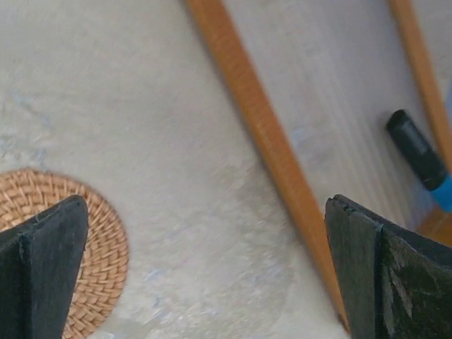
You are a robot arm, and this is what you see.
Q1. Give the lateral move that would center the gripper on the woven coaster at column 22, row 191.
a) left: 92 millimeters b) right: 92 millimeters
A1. a

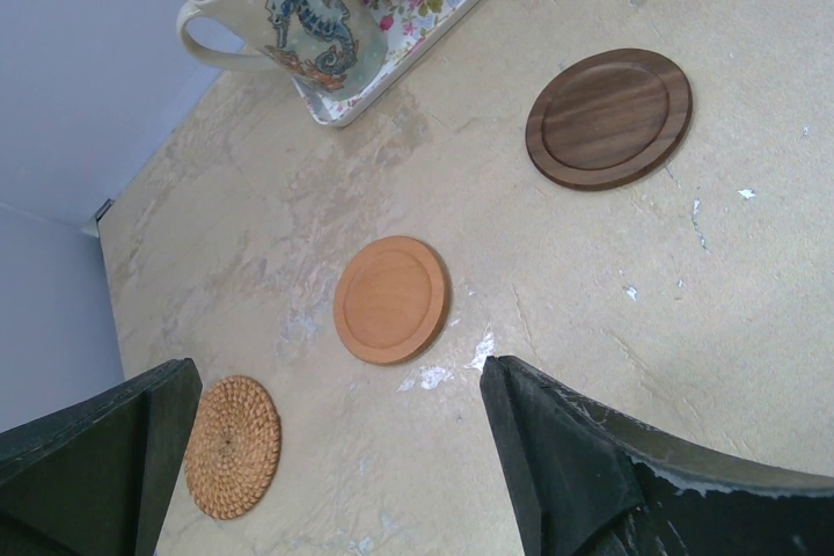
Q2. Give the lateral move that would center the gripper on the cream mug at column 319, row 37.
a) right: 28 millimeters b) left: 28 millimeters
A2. b

